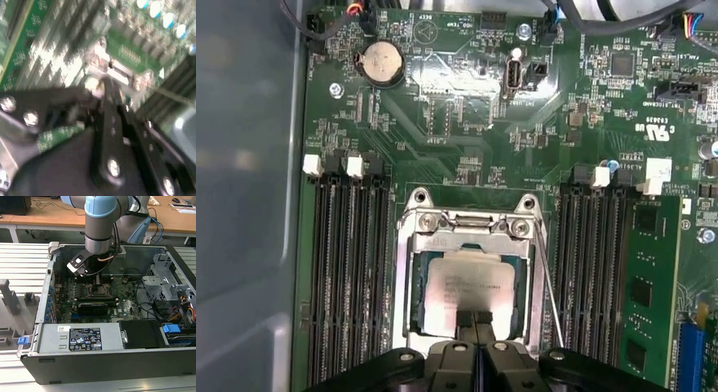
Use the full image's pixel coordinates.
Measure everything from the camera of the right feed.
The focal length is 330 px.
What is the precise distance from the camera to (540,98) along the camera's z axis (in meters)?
0.17

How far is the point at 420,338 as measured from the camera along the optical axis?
16.1 cm

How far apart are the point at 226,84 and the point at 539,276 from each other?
15.6 cm

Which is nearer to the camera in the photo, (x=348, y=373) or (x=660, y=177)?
(x=348, y=373)

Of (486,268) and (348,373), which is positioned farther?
(486,268)

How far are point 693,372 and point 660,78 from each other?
0.484 feet

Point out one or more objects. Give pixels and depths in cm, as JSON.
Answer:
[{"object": "cpu cover", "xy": [470, 229], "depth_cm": 16.0}]

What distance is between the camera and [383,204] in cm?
16.5

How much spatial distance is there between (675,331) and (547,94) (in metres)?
0.14

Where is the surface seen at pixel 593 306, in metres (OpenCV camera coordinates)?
(0.070, 0.055, 0.164)

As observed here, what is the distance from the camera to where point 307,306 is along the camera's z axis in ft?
0.54

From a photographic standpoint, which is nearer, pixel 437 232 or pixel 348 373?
pixel 348 373

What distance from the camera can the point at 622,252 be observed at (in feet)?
0.53

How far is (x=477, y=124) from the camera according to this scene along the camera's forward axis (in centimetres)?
16.6

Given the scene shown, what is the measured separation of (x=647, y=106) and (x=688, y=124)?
0.077 ft

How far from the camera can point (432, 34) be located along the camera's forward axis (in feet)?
0.54

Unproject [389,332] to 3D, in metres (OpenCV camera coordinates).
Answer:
(-0.034, 0.069, 0.167)

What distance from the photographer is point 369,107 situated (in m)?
0.17
